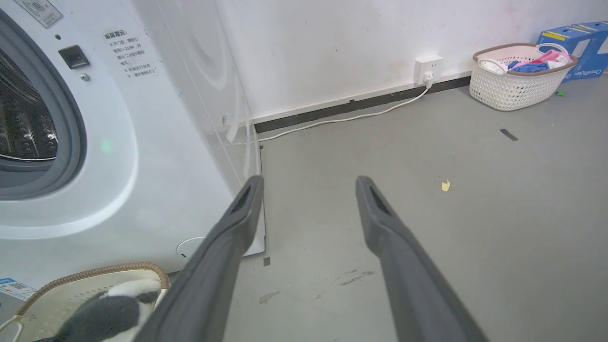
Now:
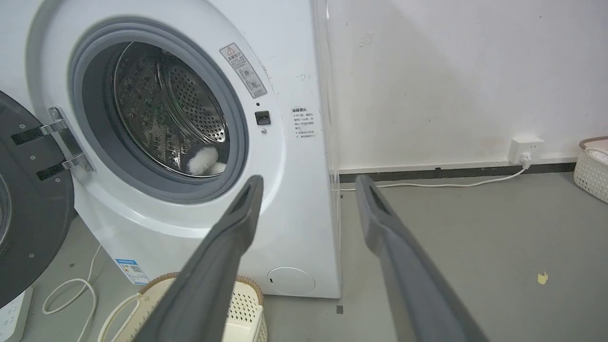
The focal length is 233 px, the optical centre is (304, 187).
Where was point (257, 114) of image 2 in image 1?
[63, 52]
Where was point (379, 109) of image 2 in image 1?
[277, 38]
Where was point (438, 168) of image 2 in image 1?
[352, 100]
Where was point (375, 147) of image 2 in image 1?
[283, 86]
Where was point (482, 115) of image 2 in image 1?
[384, 35]
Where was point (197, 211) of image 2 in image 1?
[52, 203]
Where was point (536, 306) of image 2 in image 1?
[441, 216]
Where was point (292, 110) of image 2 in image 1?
[105, 36]
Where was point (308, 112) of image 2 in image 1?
[130, 37]
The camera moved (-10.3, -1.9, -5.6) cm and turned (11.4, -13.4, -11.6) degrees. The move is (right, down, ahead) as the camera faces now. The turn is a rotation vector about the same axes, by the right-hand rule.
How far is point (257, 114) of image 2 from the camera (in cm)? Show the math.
Match in image 1: (63, 52)
Lens distortion: too large to triangulate
Depth: about 41.2 cm
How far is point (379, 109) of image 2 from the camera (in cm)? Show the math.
Match in image 1: (277, 38)
Lens distortion: small
Corrected for the turn = (277, 38) rotated by (-11.4, 13.4, 11.6) degrees = (355, 98)
Shift in x = 355 - 379 = -24 px
Pixels from centre = 355 - 304 = 51 px
Depth = (focal length * move right - pixels from centre * move ahead) / shift = (233 * (-10.3) - 51 * (-5.6)) / (-24) = (-2399.9 - (-285.6)) / (-24) = -2114.3 / (-24) = 88.1 cm
